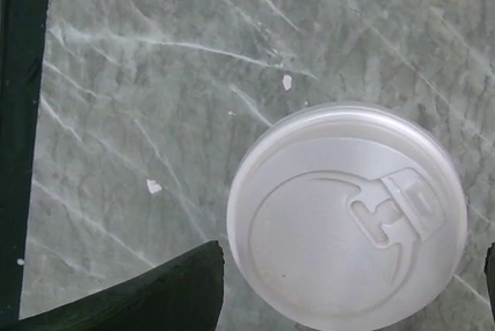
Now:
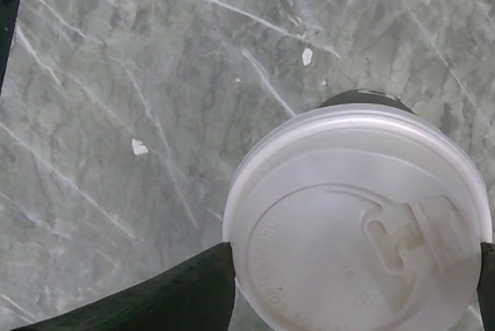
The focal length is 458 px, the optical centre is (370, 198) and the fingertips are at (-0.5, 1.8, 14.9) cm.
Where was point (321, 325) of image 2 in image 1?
[325, 306]
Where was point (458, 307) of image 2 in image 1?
[444, 273]
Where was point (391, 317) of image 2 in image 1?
[386, 290]
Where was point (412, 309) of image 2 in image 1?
[403, 279]
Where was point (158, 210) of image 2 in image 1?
[177, 242]
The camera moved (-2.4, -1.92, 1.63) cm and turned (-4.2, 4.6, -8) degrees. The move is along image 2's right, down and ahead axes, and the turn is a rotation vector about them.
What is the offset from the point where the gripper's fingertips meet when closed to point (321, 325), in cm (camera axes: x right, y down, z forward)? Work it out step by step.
Match in image 1: (325, 306)
Lens distortion: small
Without the rotation = (325, 306) rotated by (4.2, -4.6, 8) degrees = (276, 262)
Parallax in y = 262 − 325 = -63 px
Pixels from centre = 262 − 198 = 64 px
Depth = (focal length × move down − pixels from centre × move ahead) ÷ parallax = (458 × (-1.92) − 64 × 1.63) ÷ (-63) = (-879.36 − 104.32) ÷ (-63) = -983.68 ÷ (-63) = 15.6 cm
Right of the camera = (x − centre x) × depth ÷ focal length = (321 − 370) × 15.6 ÷ 458 = -1.7 cm
Down from the camera = (y − centre y) × depth ÷ focal length = (325 − 198) × 15.6 ÷ 458 = 4.3 cm
Offset = (right, down, depth) − fingertips = (-1.7, 4.3, 15.6) − (-0.5, 1.8, 14.9) = (-1.2, 2.5, 0.7) cm
Between the fingers? no
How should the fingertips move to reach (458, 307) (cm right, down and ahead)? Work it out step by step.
Match in image 1: (444, 273)
Lens distortion: small
Without the rotation = (444, 273) rotated by (4.2, -4.6, 8) degrees = (398, 245)
Parallax in y = 245 − 307 = -62 px
Pixels from centre = 245 − 198 = 47 px
Depth = (focal length × move down − pixels from centre × move ahead) ÷ parallax = (458 × (-1.92) − 47 × 1.63) ÷ (-62) = (-879.36 − 76.61) ÷ (-62) = -955.97 ÷ (-62) = 15.4 cm
Right of the camera = (x − centre x) × depth ÷ focal length = (458 − 370) × 15.4 ÷ 458 = 3.0 cm
Down from the camera = (y − centre y) × depth ÷ focal length = (307 − 198) × 15.4 ÷ 458 = 3.7 cm
Offset = (right, down, depth) − fingertips = (3.0, 3.7, 15.4) − (-0.5, 1.8, 14.9) = (3.5, 1.9, 0.5) cm
Between the fingers? maybe
